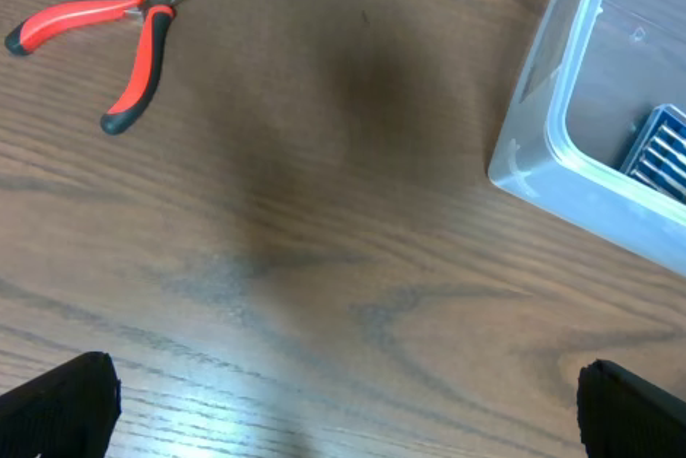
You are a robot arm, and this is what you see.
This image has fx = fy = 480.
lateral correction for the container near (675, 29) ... right
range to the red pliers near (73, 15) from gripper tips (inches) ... 10.9
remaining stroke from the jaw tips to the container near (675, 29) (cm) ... 28.8
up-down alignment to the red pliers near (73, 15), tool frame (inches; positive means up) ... 2.2
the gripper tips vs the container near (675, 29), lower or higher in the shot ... lower
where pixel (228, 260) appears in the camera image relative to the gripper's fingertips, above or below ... above
